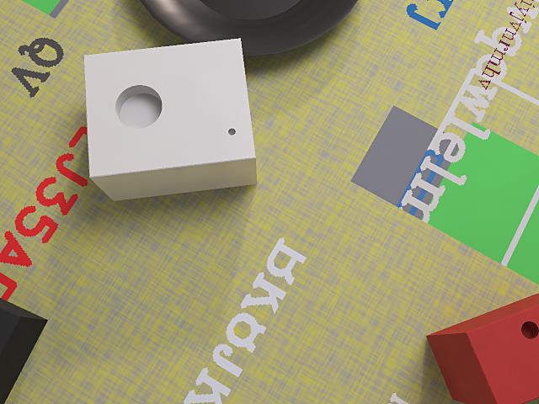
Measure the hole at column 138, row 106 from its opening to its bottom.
1.1 cm

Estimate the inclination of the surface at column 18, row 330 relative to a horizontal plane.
89 degrees

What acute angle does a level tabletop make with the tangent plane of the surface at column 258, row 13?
0 degrees

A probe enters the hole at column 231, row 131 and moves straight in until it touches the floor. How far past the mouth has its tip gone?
0.4 cm

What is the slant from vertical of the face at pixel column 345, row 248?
90 degrees

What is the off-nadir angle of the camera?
14 degrees

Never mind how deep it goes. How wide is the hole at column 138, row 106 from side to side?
2.7 cm

